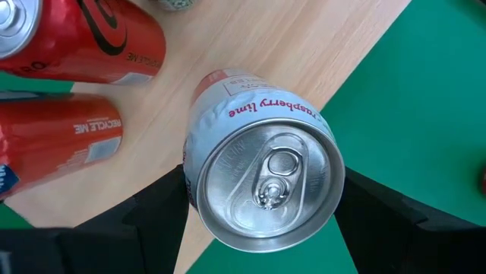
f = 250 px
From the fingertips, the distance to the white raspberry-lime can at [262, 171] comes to 0.023m.
